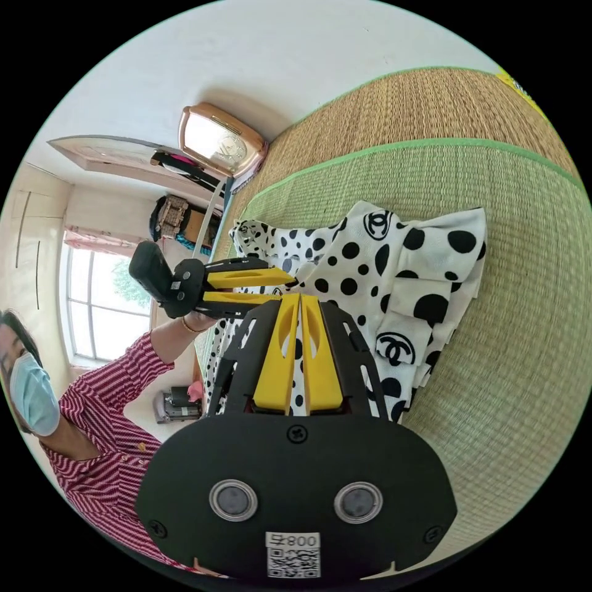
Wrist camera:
depth to the spot at pixel 259,282: 7 inches
camera depth of the spot at pixel 332,327: 4 inches
camera depth of the spot at pixel 428,404: 4 inches
